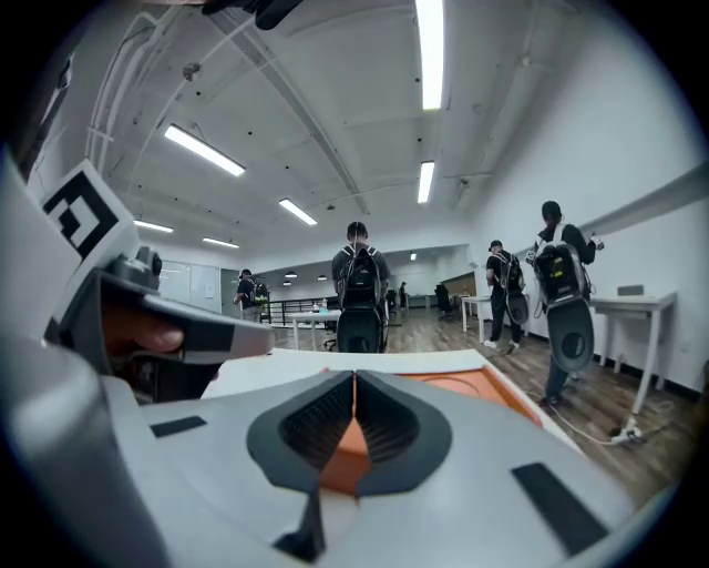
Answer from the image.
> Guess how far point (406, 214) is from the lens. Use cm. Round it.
Maybe 437 cm.
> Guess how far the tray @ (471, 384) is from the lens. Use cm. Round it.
Maybe 17 cm.
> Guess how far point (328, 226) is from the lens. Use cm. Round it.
Maybe 488 cm.
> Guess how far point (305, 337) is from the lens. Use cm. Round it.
Maybe 388 cm.
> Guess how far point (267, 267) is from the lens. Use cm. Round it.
Maybe 544 cm.
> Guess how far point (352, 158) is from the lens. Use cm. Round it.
Maybe 268 cm.
